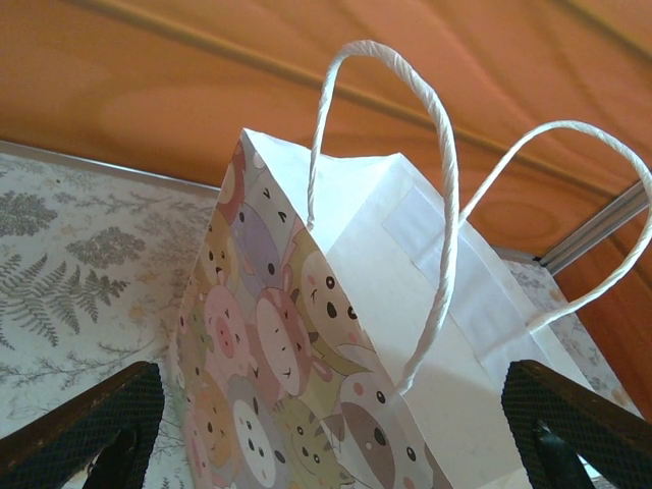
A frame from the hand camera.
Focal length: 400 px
Required end-effector translation to the bag handle at [361, 48]?
1 cm right, 7 cm up, 6 cm forward

